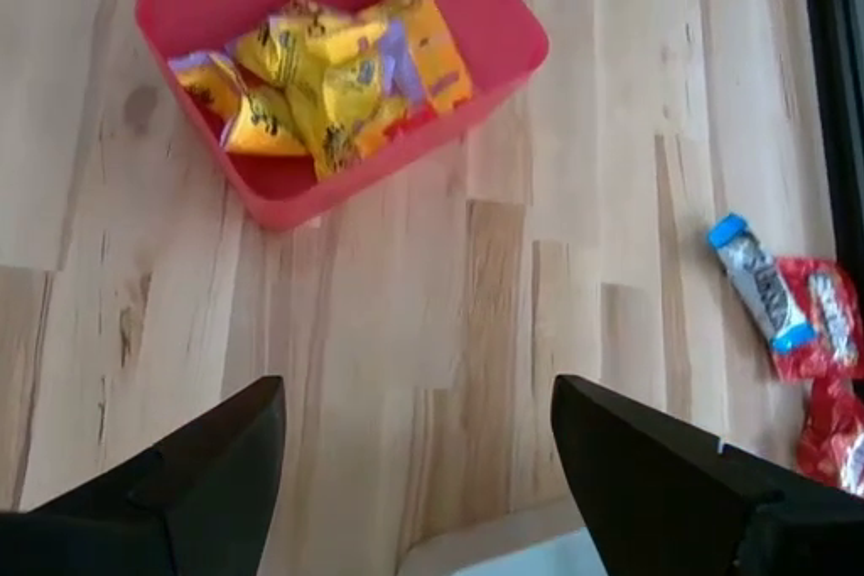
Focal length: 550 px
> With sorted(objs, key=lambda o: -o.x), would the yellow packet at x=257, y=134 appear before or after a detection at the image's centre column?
After.
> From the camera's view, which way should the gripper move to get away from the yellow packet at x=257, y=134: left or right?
Right.
